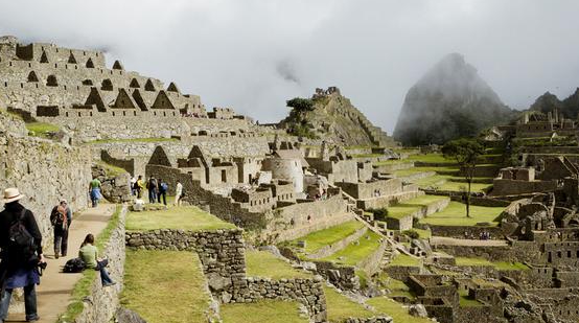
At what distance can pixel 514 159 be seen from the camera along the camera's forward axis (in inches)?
2631

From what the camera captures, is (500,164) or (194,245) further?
(500,164)

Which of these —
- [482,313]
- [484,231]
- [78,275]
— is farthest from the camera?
[484,231]

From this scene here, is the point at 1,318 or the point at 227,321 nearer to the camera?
the point at 1,318

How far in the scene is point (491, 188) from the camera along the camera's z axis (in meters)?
59.4

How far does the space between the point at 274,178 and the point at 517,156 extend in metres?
40.0

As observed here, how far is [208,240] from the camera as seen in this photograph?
12.6 meters

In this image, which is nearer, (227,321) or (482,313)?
(227,321)

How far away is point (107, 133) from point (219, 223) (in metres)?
20.6

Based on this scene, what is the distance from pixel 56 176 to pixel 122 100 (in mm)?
25645

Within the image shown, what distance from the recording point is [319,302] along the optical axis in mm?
13029

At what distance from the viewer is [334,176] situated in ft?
158

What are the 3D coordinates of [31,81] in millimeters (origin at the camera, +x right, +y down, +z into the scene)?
(-14626, -4568, 35099)

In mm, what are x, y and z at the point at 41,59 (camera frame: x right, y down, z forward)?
(-15715, -6483, 39145)

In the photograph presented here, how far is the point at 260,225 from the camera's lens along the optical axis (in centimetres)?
2766

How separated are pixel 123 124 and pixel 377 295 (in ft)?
55.6

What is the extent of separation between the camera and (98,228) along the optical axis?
12.6 meters

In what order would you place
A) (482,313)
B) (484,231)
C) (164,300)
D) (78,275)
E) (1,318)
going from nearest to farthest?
1. (1,318)
2. (78,275)
3. (164,300)
4. (482,313)
5. (484,231)

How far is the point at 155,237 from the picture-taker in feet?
42.0

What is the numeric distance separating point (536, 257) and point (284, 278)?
110 feet

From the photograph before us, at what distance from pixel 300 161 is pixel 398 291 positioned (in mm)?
13512

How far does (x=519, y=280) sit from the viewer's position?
128 feet

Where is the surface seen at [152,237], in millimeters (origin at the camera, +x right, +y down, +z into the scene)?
(-2849, 1582, 12788)
